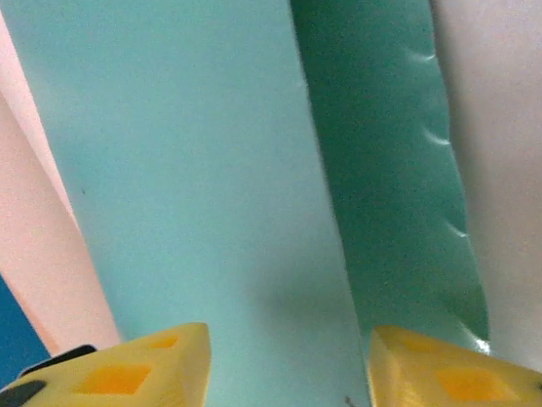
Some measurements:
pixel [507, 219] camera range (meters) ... 0.079
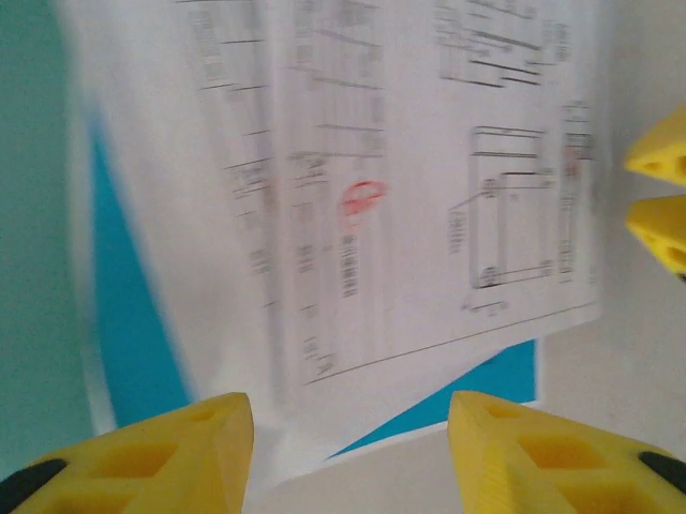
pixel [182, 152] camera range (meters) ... 0.128
